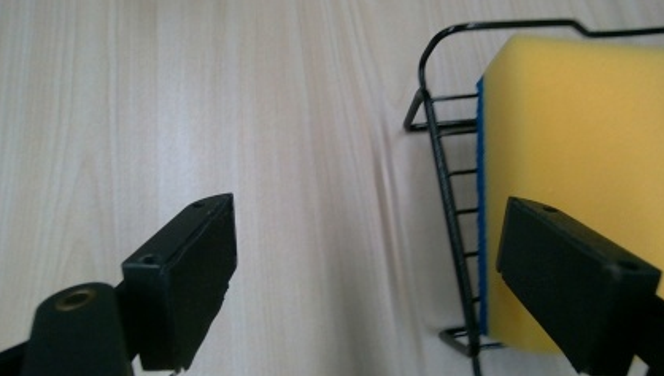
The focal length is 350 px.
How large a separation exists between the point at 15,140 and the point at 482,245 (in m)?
0.235

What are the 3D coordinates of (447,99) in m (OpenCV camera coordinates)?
(0.062, -0.048, 0.184)

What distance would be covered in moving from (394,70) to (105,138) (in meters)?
0.163

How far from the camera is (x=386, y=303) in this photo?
168 mm

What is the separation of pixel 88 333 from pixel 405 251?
14.3 cm

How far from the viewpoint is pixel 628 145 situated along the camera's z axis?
117 mm

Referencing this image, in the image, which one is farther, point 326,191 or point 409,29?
point 409,29

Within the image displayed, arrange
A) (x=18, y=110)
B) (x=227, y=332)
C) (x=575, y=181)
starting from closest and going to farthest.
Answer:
(x=575, y=181), (x=227, y=332), (x=18, y=110)

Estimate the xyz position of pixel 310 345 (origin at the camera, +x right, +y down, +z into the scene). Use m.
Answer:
(-0.010, 0.074, 0.163)

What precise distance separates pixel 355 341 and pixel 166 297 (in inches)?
4.82

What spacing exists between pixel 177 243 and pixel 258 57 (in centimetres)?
15.8

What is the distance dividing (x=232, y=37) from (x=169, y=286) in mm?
178

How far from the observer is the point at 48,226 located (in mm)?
171

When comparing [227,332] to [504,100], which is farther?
[227,332]

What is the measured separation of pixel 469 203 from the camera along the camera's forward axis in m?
0.181

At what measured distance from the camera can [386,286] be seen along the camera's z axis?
170 millimetres

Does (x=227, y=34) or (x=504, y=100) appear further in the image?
(x=227, y=34)

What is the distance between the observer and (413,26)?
8.11 inches

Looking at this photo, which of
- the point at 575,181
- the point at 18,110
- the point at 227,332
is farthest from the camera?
the point at 18,110

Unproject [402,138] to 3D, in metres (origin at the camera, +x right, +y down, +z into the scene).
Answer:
(0.039, -0.027, 0.189)

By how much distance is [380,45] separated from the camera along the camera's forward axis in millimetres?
202

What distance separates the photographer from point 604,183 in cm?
11.4

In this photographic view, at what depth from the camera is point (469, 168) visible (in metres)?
0.183
